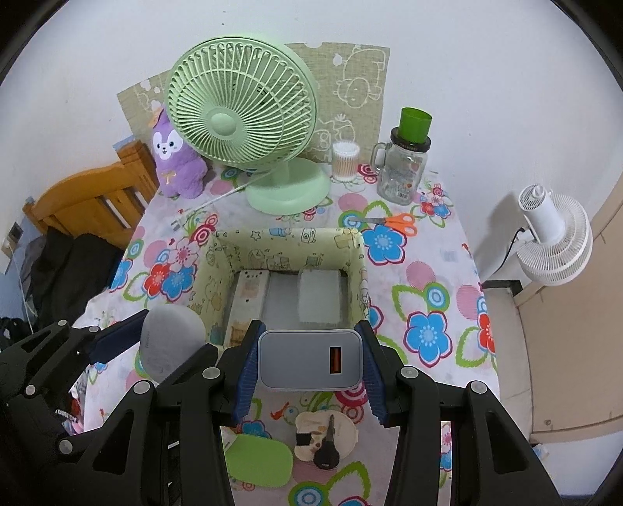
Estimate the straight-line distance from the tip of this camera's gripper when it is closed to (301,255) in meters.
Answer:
0.20

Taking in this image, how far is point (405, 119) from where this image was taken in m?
0.31

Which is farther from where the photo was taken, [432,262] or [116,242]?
[116,242]

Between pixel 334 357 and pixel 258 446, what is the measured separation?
0.813 ft

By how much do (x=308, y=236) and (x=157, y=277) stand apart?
30.3 centimetres

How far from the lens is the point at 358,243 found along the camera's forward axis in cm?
28.5

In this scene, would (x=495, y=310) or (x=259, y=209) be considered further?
(x=495, y=310)

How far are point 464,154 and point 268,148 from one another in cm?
50.3

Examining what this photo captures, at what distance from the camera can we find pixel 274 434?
253 millimetres

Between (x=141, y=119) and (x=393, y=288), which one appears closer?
(x=393, y=288)

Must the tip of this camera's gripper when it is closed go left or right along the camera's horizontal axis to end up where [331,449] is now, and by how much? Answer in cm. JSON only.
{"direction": "right", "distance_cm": 2.5}

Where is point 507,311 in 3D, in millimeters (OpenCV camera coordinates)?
(1155, 261, 1034)

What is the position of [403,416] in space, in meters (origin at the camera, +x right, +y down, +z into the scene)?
(0.030, 0.049, 0.062)

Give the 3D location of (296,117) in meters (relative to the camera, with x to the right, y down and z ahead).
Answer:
(-0.016, -0.179, 0.249)

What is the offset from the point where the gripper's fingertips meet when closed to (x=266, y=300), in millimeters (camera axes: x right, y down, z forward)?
(-64, 13, 216)

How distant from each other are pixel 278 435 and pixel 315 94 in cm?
42.2

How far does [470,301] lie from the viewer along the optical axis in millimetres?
334

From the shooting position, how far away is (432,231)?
413 millimetres

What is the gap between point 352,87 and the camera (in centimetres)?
37.5

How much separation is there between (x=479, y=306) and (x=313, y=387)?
366 mm

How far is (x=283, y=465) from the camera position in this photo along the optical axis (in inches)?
8.85

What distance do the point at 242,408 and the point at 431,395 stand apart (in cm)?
6.5

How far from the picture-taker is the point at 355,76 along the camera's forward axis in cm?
35.2

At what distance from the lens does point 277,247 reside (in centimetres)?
31.3

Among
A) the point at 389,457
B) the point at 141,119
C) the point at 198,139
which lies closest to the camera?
the point at 389,457

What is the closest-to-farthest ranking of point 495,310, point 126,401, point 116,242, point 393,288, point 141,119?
point 126,401, point 393,288, point 141,119, point 116,242, point 495,310

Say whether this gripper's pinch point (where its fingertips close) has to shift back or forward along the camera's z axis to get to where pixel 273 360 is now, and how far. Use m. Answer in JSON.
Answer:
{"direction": "back", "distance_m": 0.027}
